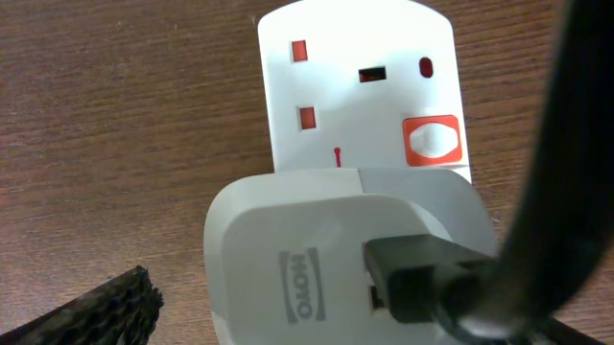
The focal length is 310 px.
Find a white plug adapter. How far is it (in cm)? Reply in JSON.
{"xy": [361, 73], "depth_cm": 10.8}
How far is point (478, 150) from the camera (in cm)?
13.1
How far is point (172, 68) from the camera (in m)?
0.14
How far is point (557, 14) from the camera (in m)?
0.13
